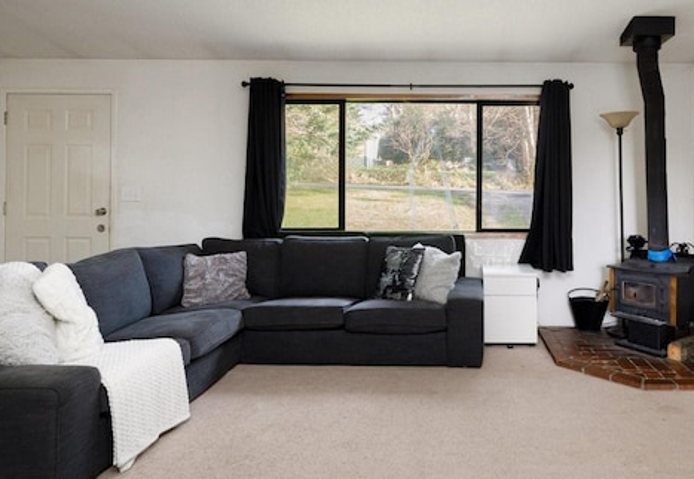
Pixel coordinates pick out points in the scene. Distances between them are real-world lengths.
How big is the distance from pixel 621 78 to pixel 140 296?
4358 millimetres

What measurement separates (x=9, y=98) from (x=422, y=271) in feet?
13.6

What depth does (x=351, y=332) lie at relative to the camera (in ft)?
10.7

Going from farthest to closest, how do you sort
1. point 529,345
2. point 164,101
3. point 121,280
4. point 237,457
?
point 164,101 > point 529,345 > point 121,280 > point 237,457

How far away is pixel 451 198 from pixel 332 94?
1486 mm

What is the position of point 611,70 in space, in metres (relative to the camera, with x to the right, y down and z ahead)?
(2.43, -1.55, 3.94)

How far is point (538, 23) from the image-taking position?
3.21 metres

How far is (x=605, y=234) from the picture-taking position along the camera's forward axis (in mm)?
4004

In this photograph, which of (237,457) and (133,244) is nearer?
(237,457)

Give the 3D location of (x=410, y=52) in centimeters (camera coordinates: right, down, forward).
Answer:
(57, -165, 394)

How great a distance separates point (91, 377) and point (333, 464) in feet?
3.48

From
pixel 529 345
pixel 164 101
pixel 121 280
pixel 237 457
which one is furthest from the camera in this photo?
pixel 164 101

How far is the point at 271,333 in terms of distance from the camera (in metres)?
3.36

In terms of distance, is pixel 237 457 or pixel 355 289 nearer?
pixel 237 457

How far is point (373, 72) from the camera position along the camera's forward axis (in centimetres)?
422

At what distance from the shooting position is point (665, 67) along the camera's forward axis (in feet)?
12.7

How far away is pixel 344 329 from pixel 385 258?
0.74 meters

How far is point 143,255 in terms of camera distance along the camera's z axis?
3451mm

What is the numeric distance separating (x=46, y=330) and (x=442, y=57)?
3513 millimetres

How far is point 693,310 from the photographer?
323 centimetres

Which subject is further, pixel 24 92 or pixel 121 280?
pixel 24 92

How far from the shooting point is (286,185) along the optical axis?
431cm

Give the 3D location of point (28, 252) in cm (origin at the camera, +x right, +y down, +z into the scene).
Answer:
(-293, 11, 455)
